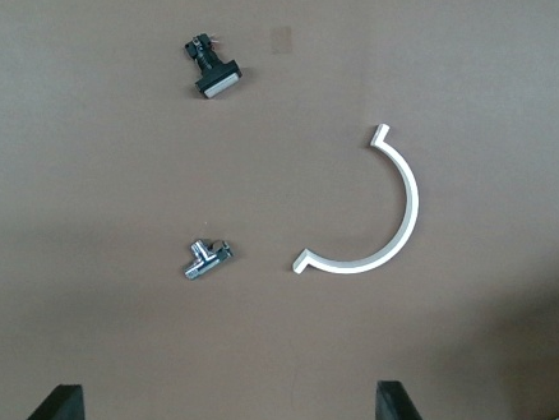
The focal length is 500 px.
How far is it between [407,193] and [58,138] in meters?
0.41

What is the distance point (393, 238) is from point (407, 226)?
0.03m

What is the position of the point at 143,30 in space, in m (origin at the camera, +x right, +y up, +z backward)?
(-0.153, 0.202, -0.546)

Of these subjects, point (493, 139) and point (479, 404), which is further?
point (479, 404)

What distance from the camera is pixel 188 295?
0.59 m

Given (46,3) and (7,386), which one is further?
(7,386)

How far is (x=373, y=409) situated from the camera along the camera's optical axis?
612mm

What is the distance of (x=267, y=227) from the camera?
579 mm

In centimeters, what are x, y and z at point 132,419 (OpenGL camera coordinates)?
(-18.3, -25.9, -60.4)

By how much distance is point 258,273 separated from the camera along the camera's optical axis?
0.59m

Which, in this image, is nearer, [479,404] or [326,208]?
[326,208]

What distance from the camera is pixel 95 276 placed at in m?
0.58

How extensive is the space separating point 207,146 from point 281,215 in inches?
4.59

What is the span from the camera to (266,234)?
1.904 ft

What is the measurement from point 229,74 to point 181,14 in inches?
3.57

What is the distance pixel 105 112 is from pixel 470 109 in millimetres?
417

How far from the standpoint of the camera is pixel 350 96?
1.848 feet

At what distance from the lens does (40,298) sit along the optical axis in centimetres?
58.2

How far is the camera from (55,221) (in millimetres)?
571

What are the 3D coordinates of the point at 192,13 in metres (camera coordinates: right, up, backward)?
(-0.098, 0.219, -0.546)

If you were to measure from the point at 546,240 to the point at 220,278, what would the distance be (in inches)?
15.32
